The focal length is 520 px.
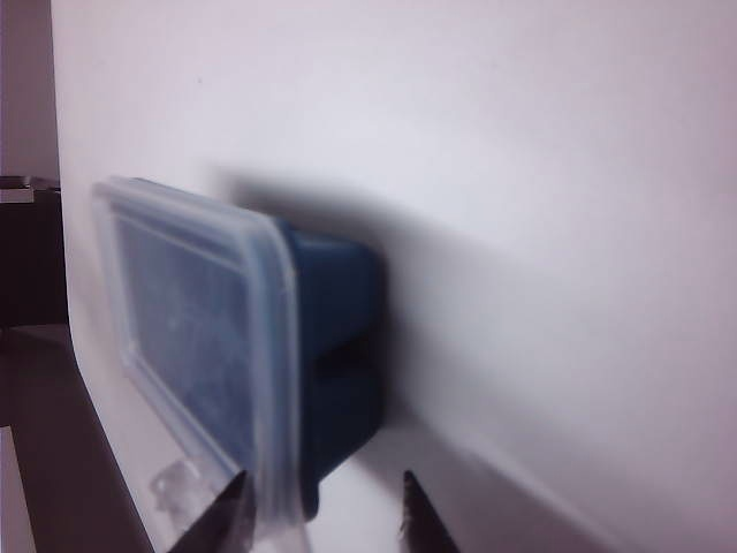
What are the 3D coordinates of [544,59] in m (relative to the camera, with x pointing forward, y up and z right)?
(0.090, 0.037, 0.029)

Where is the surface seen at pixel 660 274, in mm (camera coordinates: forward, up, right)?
(79, 0, 43)

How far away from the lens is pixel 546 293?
94 millimetres

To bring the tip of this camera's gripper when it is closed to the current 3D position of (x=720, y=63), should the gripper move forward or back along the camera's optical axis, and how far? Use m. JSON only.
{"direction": "back", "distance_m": 0.025}

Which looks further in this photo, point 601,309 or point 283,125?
point 283,125

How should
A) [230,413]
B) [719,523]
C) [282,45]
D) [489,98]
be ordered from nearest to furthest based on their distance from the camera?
[719,523], [489,98], [230,413], [282,45]

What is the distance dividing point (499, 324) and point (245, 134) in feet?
0.381

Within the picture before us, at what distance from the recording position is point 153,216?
14.1cm

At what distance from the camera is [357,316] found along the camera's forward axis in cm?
11.7

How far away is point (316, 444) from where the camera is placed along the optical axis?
0.108m

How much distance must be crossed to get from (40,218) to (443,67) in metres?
2.065

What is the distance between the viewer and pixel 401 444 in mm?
128

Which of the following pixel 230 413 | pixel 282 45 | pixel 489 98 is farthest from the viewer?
pixel 282 45

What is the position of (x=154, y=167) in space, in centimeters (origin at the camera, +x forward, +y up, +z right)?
(25.3, 5.2, -10.6)

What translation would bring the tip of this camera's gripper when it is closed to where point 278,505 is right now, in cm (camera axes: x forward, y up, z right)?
(1.0, -0.9, -1.1)

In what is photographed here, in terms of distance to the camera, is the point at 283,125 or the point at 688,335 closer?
the point at 688,335

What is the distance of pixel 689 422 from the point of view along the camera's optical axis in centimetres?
7.7

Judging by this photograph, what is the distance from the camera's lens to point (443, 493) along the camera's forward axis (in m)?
0.118

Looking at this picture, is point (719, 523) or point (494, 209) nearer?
point (719, 523)

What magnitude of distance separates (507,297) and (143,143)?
0.742 feet

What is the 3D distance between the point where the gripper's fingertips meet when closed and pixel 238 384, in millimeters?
31

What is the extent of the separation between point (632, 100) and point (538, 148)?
17mm

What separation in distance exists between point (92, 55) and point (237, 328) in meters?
0.296

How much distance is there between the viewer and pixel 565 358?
9.2cm

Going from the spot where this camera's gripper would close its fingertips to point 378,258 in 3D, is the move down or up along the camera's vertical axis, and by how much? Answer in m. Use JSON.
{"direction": "up", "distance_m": 0.041}

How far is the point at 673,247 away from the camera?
0.253 feet
